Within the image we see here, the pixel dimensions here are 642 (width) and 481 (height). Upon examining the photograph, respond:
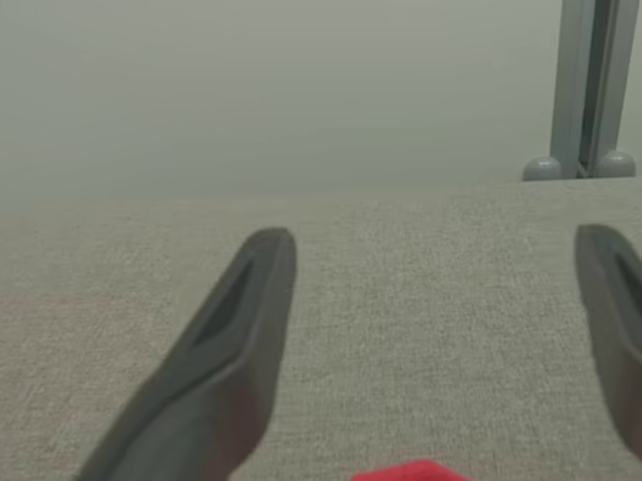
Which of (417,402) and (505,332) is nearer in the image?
(417,402)

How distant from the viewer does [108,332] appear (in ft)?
1.03

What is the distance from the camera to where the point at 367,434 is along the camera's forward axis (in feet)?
0.80

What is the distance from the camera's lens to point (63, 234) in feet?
1.33

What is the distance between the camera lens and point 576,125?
66.3 centimetres

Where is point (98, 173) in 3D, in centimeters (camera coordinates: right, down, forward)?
(-21.5, -6.6, 73.8)

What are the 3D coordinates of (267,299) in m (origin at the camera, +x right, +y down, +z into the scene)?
(-0.006, 0.007, 0.089)

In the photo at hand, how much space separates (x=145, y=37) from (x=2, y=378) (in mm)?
429

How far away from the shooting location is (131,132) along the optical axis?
2.324ft

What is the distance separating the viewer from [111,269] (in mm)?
361

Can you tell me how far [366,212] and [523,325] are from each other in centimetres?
13.3

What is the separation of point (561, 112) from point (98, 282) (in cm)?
47.5

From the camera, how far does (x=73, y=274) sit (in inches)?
14.30

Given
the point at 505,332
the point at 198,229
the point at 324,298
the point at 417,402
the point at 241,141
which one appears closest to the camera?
the point at 417,402

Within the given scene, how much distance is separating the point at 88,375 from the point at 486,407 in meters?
0.15

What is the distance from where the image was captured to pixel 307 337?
0.29m

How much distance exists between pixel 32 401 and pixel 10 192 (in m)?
0.53

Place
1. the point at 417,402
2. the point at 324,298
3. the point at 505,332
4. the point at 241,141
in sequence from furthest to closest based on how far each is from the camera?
the point at 241,141 > the point at 324,298 > the point at 505,332 > the point at 417,402

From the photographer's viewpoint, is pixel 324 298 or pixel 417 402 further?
pixel 324 298

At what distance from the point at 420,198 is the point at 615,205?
0.11m

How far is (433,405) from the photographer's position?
0.819 feet

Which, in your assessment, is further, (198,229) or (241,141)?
(241,141)

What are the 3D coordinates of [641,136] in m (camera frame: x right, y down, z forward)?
(0.323, -0.104, 0.668)
